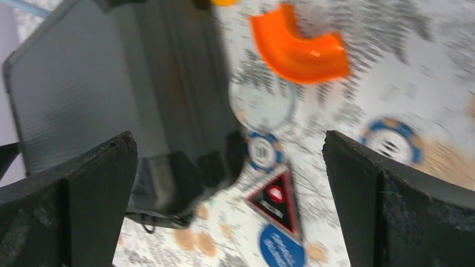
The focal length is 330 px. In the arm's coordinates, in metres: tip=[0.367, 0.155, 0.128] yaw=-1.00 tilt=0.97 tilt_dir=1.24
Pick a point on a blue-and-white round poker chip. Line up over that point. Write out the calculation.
Blue-and-white round poker chip: pixel (266, 154)
Going straight down, the gripper lands at: (345, 100)
Offset right in the picture ≈ -0.070 m
Offset up in the picture ≈ -0.057 m
Picture right, in the arm's axes = (cos(yaw), sin(yaw)) = (cos(-1.00), sin(-1.00)) = (0.540, -0.841)
Picture up, in the arm's axes = (-sin(yaw), cos(yaw)) = (0.841, 0.540)
Move = offset right × picture right + offset up × picture up = -0.070 × (0.540, -0.841) + (-0.057) × (0.841, 0.540) = (-0.086, 0.028) m
Target = tip + move = (0.367, 0.155) + (-0.086, 0.028) = (0.281, 0.183) m
Distance to move = √((-0.086)² + 0.028²) = 0.090 m
Lined up before moving (within 0.02 m)? 0.090 ≥ 0.02, so no
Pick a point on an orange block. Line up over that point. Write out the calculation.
Orange block: pixel (308, 61)
Going straight down, the gripper lands at: (345, 100)
Offset right in the picture ≈ -0.023 m
Offset up in the picture ≈ 0.028 m
Picture right, in the arm's axes = (cos(yaw), sin(yaw)) = (cos(-1.00), sin(-1.00)) = (0.540, -0.841)
Picture up, in the arm's axes = (-sin(yaw), cos(yaw)) = (0.841, 0.540)
Move = offset right × picture right + offset up × picture up = -0.023 × (0.540, -0.841) + 0.028 × (0.841, 0.540) = (0.011, 0.034) m
Target = tip + move = (0.367, 0.155) + (0.011, 0.034) = (0.378, 0.189) m
Distance to move = √(0.011² + 0.034²) = 0.036 m
Lined up before moving (within 0.02 m)? 0.036 ≥ 0.02, so no
